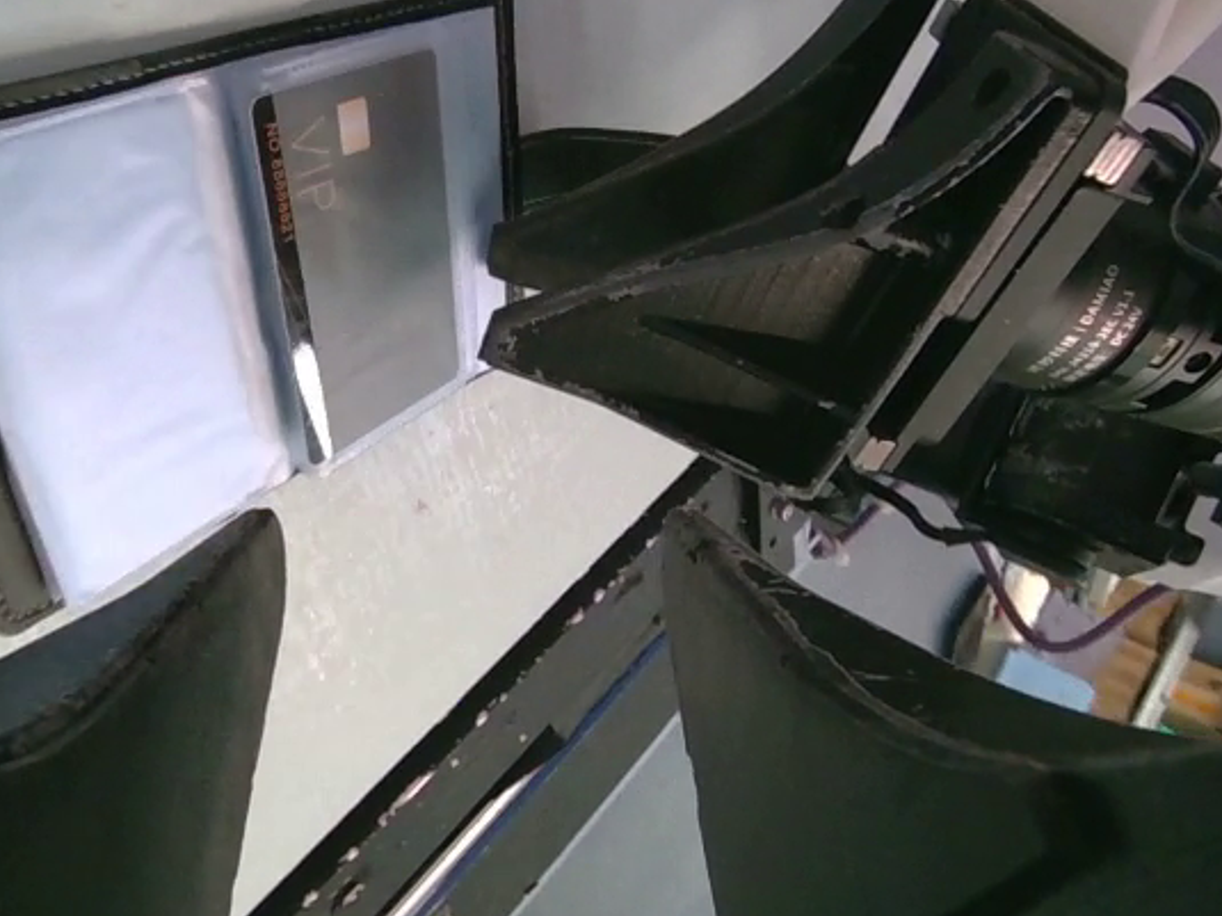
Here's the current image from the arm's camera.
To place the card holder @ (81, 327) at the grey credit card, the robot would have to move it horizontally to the right in the image.
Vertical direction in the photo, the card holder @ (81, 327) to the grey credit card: up.
